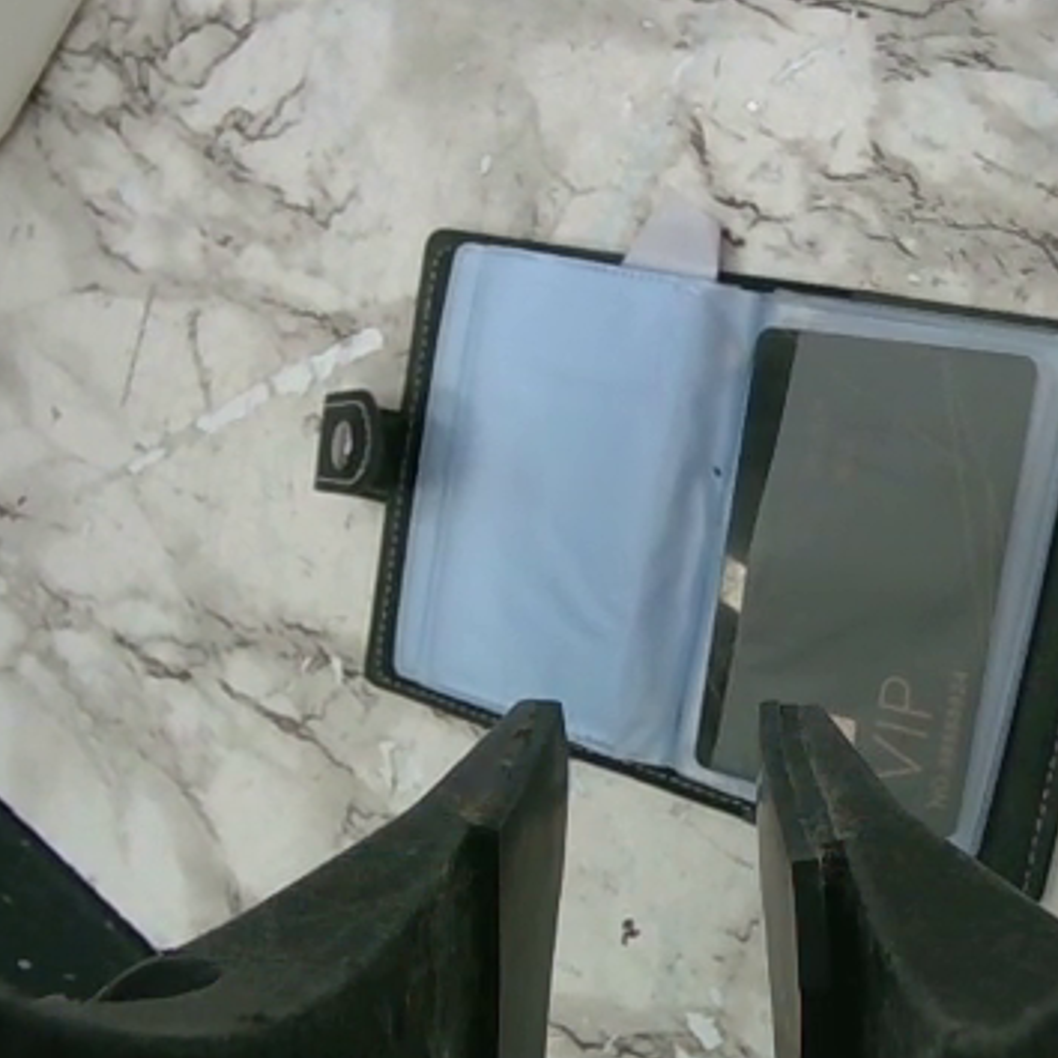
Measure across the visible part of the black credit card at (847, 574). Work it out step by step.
Actual size ≈ 5.1 cm
Opposite edges: (727, 557), (996, 596)
Apparent size = √((996 - 727)² + (596 - 557)²) = 272 px
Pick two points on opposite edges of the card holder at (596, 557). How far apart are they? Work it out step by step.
Actual size ≈ 10.0 cm
Opposite edges: (654, 780), (771, 283)
Apparent size = √((771 - 654)² + (780 - 283)²) = 511 px
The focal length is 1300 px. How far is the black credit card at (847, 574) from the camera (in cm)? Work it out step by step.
Depth = focal length · actual size / apparent size = 1300 · 5.1 / 272 = 24.4 cm
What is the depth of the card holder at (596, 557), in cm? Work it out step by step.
Depth = focal length · actual size / apparent size = 1300 · 10.0 / 511 = 25.4 cm
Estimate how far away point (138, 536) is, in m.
0.336
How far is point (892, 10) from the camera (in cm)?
24.0
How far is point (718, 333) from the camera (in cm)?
24.7
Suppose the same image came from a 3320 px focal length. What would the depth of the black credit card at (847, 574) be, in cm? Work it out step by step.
Depth = focal length · actual size / apparent size = 3320 · 5.1 / 272 = 62.2 cm
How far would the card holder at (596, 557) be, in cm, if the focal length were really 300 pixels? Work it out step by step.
Depth = focal length · actual size / apparent size = 300 · 10.0 / 511 = 5.9 cm
